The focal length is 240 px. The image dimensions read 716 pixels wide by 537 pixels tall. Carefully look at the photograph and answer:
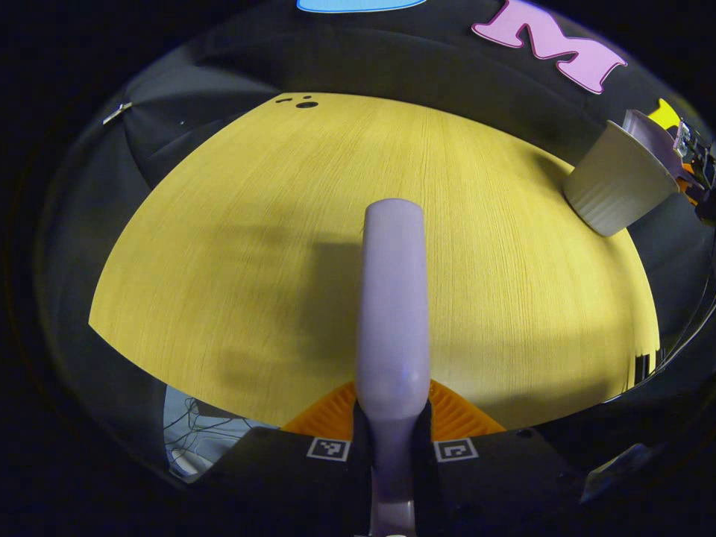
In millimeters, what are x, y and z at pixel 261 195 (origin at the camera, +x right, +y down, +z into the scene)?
(-136, -113, 298)

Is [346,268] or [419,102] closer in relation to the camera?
[346,268]

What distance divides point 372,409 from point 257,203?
298mm

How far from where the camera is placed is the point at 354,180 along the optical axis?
0.32 meters

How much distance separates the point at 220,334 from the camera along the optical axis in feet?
0.68

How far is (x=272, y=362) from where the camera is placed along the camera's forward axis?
19.9 centimetres

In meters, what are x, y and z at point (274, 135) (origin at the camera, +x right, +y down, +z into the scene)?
(-0.175, -0.294, 0.381)

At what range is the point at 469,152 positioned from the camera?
387mm

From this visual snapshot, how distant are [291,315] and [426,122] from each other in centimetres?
53.2

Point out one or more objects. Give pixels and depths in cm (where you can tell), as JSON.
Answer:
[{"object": "yellow wooden table", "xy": [233, 245], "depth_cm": 25.8}, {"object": "bin", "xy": [610, 190]}, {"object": "pale lilac broom", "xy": [392, 298], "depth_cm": 11.5}, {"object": "dustpan", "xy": [651, 137]}]

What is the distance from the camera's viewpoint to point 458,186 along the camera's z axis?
0.33 meters

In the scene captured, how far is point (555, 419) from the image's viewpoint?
0.525 ft

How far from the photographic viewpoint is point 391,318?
0.362 ft

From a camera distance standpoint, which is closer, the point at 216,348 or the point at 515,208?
the point at 216,348

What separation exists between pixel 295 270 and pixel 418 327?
169 mm

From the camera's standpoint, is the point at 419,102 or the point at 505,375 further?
the point at 419,102

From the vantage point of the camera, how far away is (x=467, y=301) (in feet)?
0.79

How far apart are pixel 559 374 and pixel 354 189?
0.40 m
